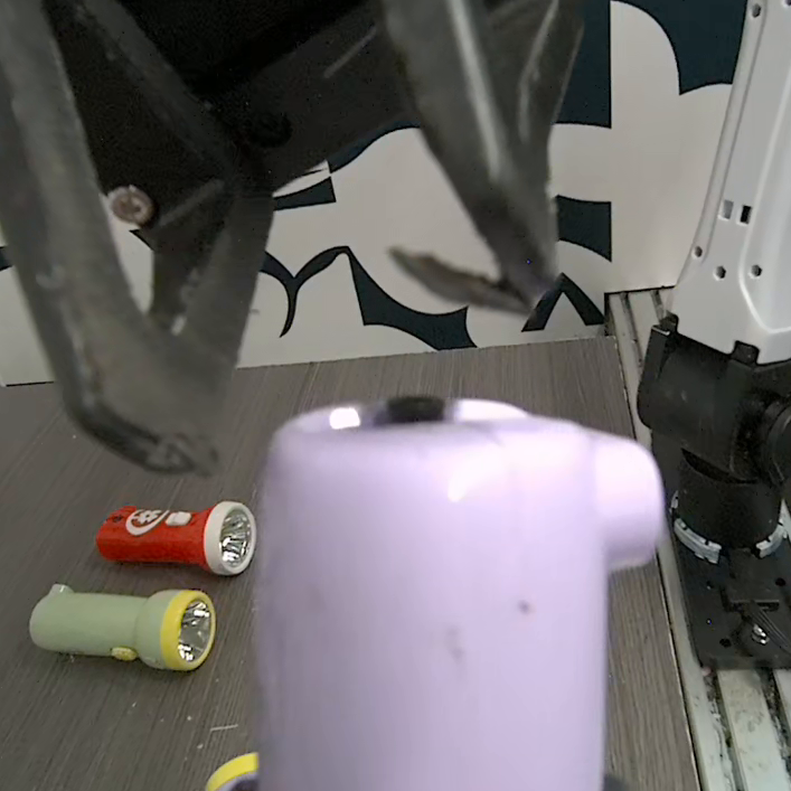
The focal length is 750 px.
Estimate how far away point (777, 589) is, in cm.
45.1
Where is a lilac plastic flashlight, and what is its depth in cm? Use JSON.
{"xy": [449, 520], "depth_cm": 6.3}
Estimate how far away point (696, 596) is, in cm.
45.8
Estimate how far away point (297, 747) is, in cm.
6.7
